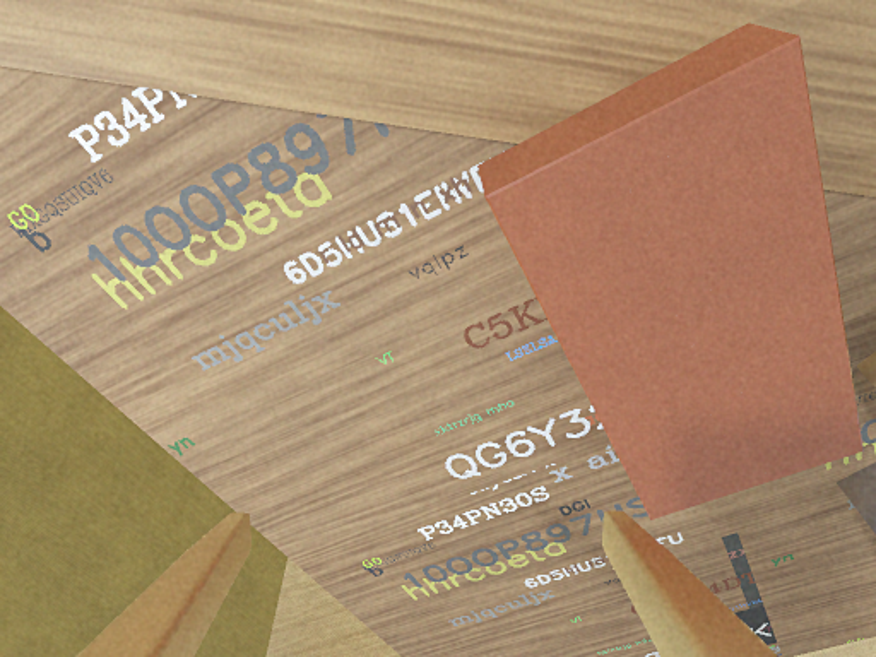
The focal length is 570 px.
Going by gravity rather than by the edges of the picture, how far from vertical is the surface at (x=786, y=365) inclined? 90 deg
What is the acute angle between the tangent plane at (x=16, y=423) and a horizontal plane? 90 deg
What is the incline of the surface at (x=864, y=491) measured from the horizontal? 90 deg
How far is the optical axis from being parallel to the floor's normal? 34 deg
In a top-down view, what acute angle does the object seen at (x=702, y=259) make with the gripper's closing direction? 61 deg
